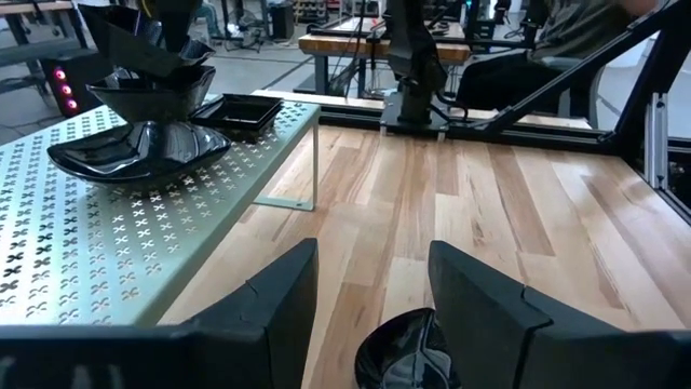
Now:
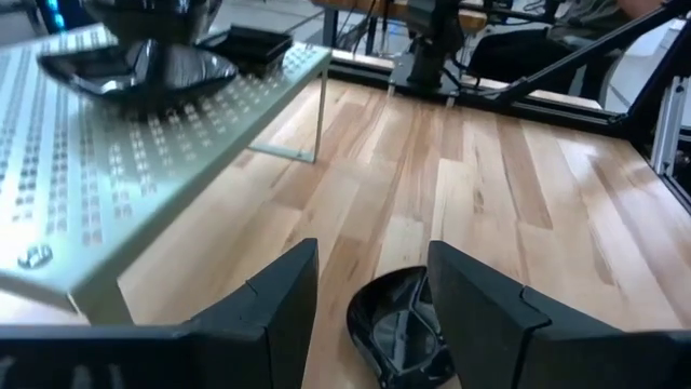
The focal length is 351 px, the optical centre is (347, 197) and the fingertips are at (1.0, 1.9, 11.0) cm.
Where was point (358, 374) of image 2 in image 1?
out of view
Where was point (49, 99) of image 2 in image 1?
[59, 185]
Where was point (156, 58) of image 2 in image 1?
[156, 139]
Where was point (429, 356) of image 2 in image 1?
out of view
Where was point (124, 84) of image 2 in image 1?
[128, 167]
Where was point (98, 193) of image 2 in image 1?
[106, 277]
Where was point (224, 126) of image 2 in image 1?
[221, 195]
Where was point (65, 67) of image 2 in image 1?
[73, 156]
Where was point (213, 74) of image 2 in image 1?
[206, 148]
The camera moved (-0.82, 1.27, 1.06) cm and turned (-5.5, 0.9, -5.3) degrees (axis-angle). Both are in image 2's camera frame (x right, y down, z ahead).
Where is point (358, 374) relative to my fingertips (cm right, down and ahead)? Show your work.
In image 1: out of view, so can't triangulate
Depth by eye ~ 23.8 cm
Right of the camera = (x - centre x) * depth / focal length = (358 - 347) * 23.8 / 351 = 0.7 cm
Down from the camera = (y - centre y) * depth / focal length = (374 - 197) * 23.8 / 351 = 12.0 cm
From the fingertips = (right, down, depth) - fingertips = (0.7, 12.0, 23.8) - (1.0, 1.9, 11.0) = (-0.3, 10.1, 12.8) cm
Between the fingers? no
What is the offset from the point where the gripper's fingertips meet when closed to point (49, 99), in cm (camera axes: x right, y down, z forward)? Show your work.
In image 1: (59, 185)
Lens distortion: small
With the camera's turn undone = (59, 185) rotated by (5.5, -0.9, 5.3) degrees = (50, 123)
Shift in y = 123 - 99 = 24 px
Pixels from centre = 123 - 197 = -74 px
Depth = (focal length * move down - pixels from centre * move ahead) / shift = (351 * 1.27 - (-74) * 1.06) / 24 = (445.77 - (-78.44)) / 24 = 524.21 / 24 = 21.8 cm
Right of the camera ~ -18.8 cm
Down from the camera ~ -6.2 cm
From the fingertips = (right, down, depth) - fingertips = (-18.8, -6.2, 21.8) - (1.0, 1.9, 11.0) = (-19.8, -8.1, 10.8) cm
Between the fingers? no
